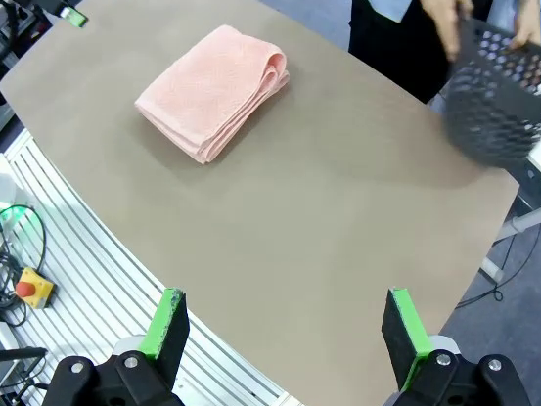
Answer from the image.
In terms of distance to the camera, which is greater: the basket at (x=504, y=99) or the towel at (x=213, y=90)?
Looking at the basket at (x=504, y=99) and the towel at (x=213, y=90), the one further back is the towel.
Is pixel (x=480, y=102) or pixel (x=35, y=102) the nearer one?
Of the two, pixel (x=480, y=102) and pixel (x=35, y=102), the one nearest the camera is pixel (x=480, y=102).
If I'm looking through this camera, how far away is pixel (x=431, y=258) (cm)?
The depth of pixel (x=431, y=258) is 58.0 centimetres.
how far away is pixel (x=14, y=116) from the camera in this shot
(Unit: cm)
Pixel (x=14, y=116) has a depth from the camera of 173.1 centimetres.
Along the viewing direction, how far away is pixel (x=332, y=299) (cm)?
The distance between the camera and pixel (x=332, y=299) comes out to 57.1 centimetres.
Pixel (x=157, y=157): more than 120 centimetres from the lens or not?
No
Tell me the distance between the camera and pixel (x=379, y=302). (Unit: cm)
Measured from the camera, pixel (x=379, y=302) is 56.5 centimetres away.
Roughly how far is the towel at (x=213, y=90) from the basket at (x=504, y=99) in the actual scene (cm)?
The real-world distance between the towel at (x=213, y=90) and the basket at (x=504, y=99) is approximately 49.8 centimetres.
